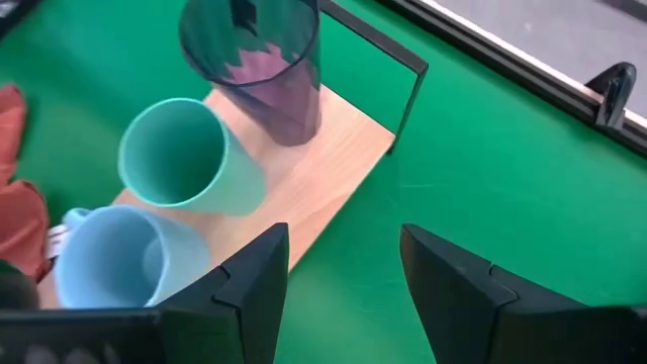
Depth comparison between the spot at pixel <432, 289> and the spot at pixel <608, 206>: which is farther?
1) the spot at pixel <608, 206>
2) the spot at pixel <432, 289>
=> 1)
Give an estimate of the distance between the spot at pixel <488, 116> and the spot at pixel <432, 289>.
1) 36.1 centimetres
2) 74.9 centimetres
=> 1)
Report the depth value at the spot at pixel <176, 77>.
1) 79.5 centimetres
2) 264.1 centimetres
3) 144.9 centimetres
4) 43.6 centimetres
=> 4)
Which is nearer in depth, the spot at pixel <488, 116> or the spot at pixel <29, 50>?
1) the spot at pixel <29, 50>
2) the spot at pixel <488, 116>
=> 2)
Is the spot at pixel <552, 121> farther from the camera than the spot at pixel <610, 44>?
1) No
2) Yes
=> 1)
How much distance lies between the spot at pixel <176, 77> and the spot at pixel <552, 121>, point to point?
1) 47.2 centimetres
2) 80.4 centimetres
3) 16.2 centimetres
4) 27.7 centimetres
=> 1)
